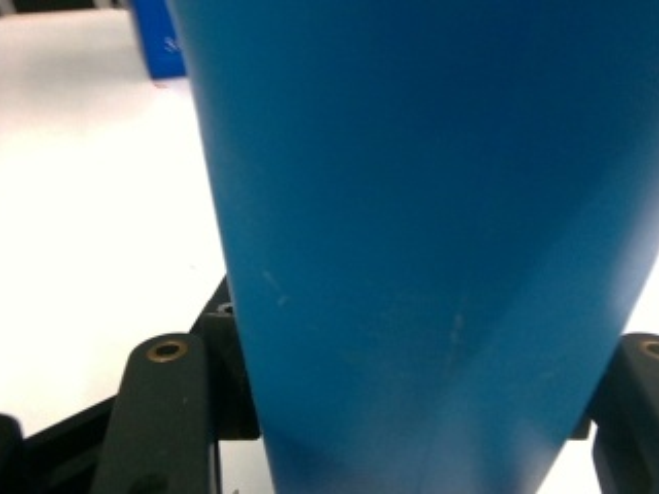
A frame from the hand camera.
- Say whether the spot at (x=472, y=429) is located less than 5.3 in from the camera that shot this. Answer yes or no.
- yes
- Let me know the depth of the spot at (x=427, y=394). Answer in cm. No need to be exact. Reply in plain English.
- Relative to the camera, the spot at (x=427, y=394) sits at a depth of 6 cm.
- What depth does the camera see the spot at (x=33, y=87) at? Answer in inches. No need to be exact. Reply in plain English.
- The spot at (x=33, y=87) lies at roughly 15 in from the camera.
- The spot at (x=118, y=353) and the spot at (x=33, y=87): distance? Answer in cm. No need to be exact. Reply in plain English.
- The actual distance between the spot at (x=118, y=353) and the spot at (x=33, y=87) is close to 30 cm.
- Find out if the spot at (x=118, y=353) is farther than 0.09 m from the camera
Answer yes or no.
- yes
